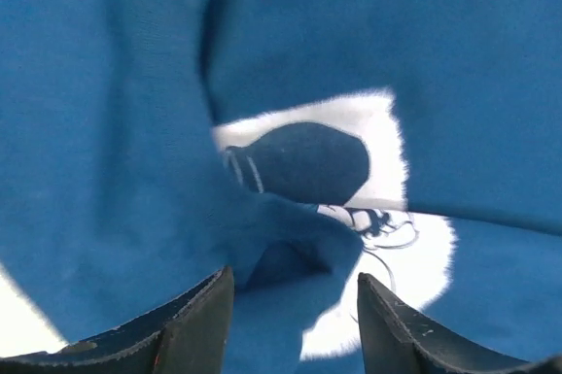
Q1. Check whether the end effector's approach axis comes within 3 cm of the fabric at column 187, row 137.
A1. no

